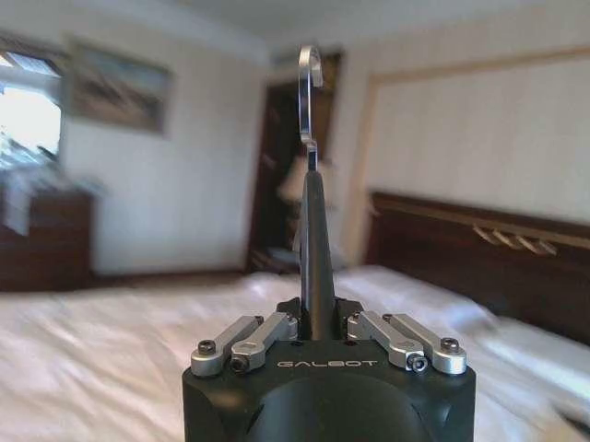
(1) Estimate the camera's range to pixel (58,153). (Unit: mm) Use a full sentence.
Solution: From where the picture was taken, pixel (58,153) is about 2919 mm away.
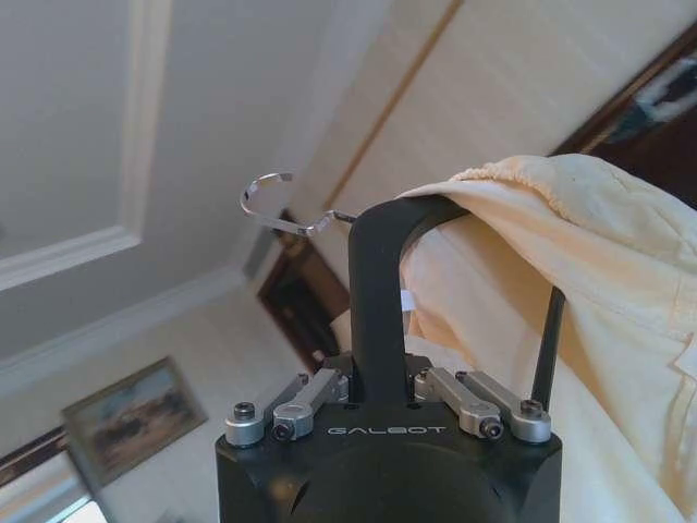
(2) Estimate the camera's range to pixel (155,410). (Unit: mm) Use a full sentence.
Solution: From where the picture was taken, pixel (155,410) is about 3295 mm away.
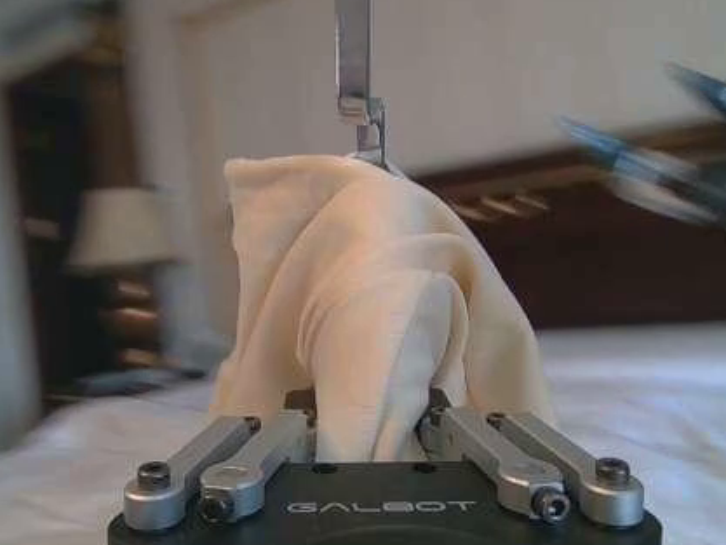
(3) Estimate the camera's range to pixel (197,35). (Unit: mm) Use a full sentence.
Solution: From where the picture was taken, pixel (197,35) is about 2744 mm away.
